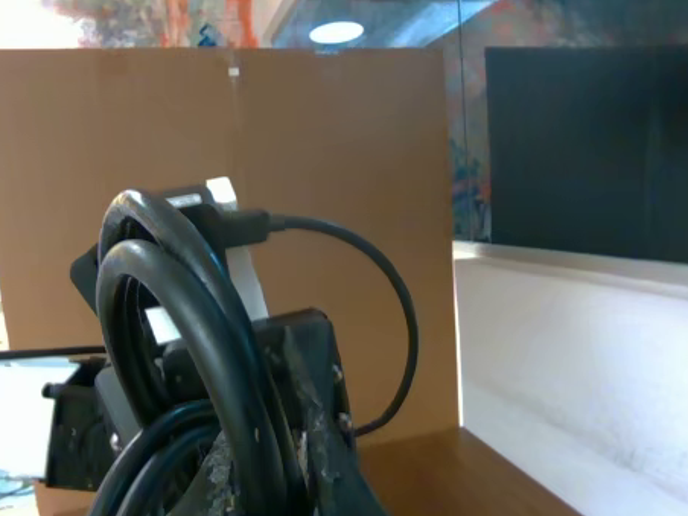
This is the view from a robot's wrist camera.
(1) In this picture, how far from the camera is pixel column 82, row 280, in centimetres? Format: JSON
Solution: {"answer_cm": 27.3}
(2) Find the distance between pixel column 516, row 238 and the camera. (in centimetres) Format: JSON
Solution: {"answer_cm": 103.6}
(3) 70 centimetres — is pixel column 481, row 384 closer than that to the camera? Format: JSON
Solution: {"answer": false}
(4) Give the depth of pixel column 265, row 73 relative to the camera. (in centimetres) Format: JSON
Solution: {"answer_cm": 87.4}
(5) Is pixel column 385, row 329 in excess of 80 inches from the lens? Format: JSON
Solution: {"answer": false}
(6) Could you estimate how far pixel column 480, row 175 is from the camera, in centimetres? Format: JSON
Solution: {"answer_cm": 107.5}
